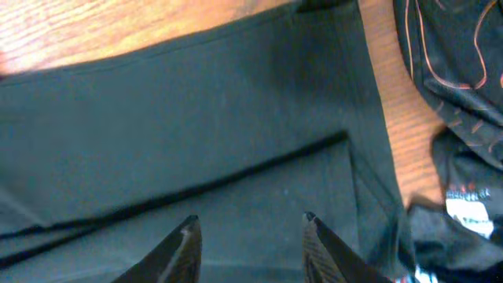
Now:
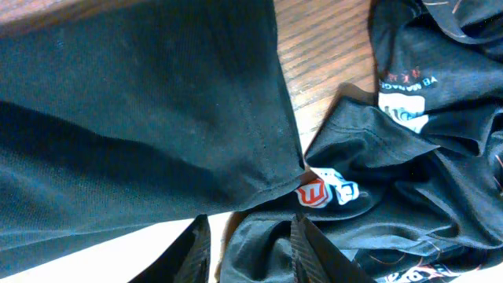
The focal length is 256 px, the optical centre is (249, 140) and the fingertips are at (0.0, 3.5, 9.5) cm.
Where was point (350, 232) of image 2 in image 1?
out of view
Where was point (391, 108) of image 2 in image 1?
[460, 217]
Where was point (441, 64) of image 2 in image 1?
[491, 182]
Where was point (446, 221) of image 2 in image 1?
out of view
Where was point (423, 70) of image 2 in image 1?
[477, 184]
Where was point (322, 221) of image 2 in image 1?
out of view
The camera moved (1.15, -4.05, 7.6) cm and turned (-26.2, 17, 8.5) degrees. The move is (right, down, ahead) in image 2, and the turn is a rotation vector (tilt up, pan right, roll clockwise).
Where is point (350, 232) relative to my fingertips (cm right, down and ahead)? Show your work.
Match in image 1: out of view, so can't triangulate
Estimated depth ≈ 15.5 cm
Right of the camera = (x − centre x) × depth / focal length = (350 − 249) × 15.5 / 256 = 6.1 cm
Down from the camera = (y − centre y) × depth / focal length = (232 − 140) × 15.5 / 256 = 5.6 cm
From the fingertips = (right, down, depth) − fingertips = (6.1, 5.6, 15.5) − (0.0, 3.5, 9.5) = (6.1, 2.1, 6.0) cm
Would closing now pinch that exact spot? no
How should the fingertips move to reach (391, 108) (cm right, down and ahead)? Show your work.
Match in image 1: (460, 217)
Lens distortion: small
Without the rotation = (460, 217) rotated by (26.2, -17, -8.5) degrees = (353, 73)
Shift in x = 353 − 391 = -38 px
Pixels from centre = 353 − 249 = 104 px
Depth = (focal length × move right − pixels from centre × move ahead) / shift = (256 × 1.15 − 104 × 7.6) / (-38) = (294.4 − 790.4) / (-38) = -496 / (-38) = 13.1 cm
Right of the camera = (x − centre x) × depth / focal length = (391 − 249) × 13.1 / 256 = 7.3 cm
Down from the camera = (y − centre y) × depth / focal length = (108 − 140) × 13.1 / 256 = -1.6 cm
From the fingertips = (right, down, depth) − fingertips = (7.3, -1.6, 13.1) − (0.0, 3.5, 9.5) = (7.3, -5.1, 3.6) cm
Would closing now pinch that exact spot? no
